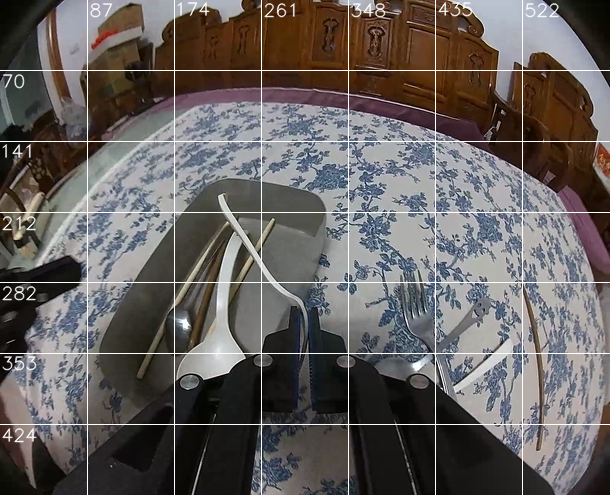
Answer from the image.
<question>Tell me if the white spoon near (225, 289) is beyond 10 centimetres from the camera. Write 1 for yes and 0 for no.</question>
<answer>1</answer>
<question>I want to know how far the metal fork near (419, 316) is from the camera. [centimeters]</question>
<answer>Around 18.4 centimetres</answer>
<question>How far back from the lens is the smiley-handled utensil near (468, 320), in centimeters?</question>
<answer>Around 17.7 centimetres</answer>
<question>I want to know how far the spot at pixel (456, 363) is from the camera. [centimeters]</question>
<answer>Around 15.7 centimetres</answer>
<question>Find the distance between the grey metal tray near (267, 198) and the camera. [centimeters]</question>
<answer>Around 21.9 centimetres</answer>
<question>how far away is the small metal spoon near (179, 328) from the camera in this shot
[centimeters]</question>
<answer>Around 17.8 centimetres</answer>
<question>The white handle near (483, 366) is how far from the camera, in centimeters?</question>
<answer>Around 14.8 centimetres</answer>
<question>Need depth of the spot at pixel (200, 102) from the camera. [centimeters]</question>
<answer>Around 92.1 centimetres</answer>
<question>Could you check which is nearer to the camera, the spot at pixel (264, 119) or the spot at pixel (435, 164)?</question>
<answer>The spot at pixel (435, 164)</answer>
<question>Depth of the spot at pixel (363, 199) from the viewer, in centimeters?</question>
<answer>Around 27.0 centimetres</answer>
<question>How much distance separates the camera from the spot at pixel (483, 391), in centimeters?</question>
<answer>Around 13.6 centimetres</answer>
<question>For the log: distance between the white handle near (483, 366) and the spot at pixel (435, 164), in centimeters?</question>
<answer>Around 31.5 centimetres</answer>
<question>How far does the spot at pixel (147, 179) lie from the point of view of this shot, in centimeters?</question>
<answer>Around 32.6 centimetres</answer>
